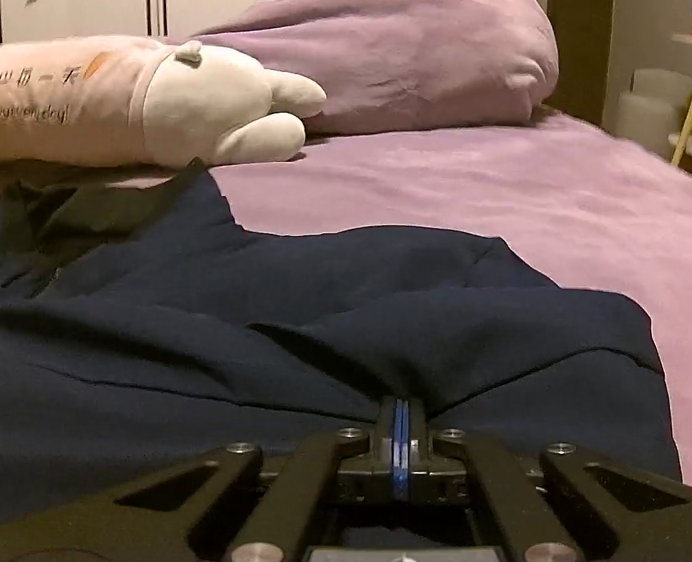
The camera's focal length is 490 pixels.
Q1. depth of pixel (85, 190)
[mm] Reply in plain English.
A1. The camera sees pixel (85, 190) at a depth of 325 mm.

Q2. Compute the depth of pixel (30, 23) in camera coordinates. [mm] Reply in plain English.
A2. Pixel (30, 23) has a depth from the camera of 1590 mm.

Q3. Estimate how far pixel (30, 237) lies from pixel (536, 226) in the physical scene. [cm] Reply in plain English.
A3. The real-world distance between pixel (536, 226) and pixel (30, 237) is approximately 34.1 cm.

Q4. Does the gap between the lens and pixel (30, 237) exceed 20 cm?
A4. yes

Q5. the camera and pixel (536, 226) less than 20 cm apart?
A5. no

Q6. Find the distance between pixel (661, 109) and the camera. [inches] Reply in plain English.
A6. The distance between the lens and pixel (661, 109) is 65.5 in.

